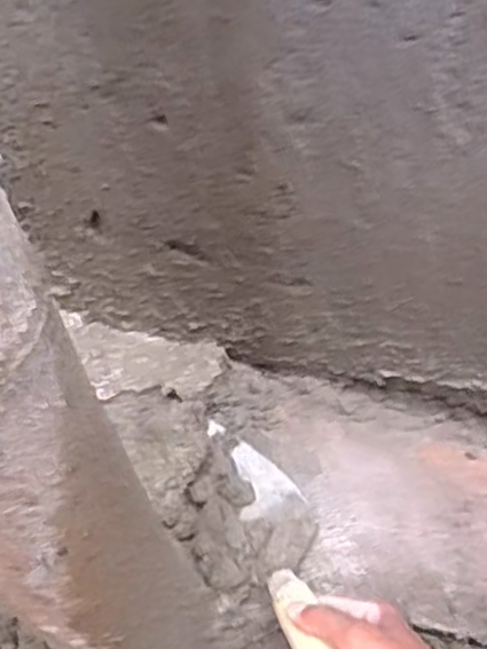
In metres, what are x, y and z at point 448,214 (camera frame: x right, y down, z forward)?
(0.124, -0.066, 0.475)

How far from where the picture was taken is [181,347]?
2.172 feet

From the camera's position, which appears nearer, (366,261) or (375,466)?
(366,261)

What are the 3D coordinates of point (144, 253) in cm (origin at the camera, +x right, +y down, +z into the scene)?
(-6.8, -4.8, 59.4)

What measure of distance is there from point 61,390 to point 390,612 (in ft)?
0.95

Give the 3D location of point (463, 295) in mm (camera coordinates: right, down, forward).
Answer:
(149, -19, 524)

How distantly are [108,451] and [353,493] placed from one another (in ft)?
1.06

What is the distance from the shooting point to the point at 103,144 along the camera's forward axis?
1.721 feet

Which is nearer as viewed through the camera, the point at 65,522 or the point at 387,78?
the point at 65,522

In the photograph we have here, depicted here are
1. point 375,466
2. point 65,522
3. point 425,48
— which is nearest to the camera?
point 65,522

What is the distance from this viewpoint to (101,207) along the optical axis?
1.885 feet

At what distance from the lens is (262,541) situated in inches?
22.31

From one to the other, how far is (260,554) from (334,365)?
0.525 ft

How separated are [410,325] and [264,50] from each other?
219mm

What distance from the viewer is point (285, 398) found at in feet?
2.14

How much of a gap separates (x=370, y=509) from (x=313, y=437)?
7.7 cm

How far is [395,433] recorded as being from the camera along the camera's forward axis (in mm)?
626

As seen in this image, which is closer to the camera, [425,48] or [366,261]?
[425,48]

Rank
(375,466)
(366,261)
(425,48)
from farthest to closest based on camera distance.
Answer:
(375,466)
(366,261)
(425,48)

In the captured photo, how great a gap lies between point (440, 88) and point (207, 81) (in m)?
0.13

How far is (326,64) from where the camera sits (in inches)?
16.84

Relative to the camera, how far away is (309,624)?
0.47 meters

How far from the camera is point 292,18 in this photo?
1.359ft
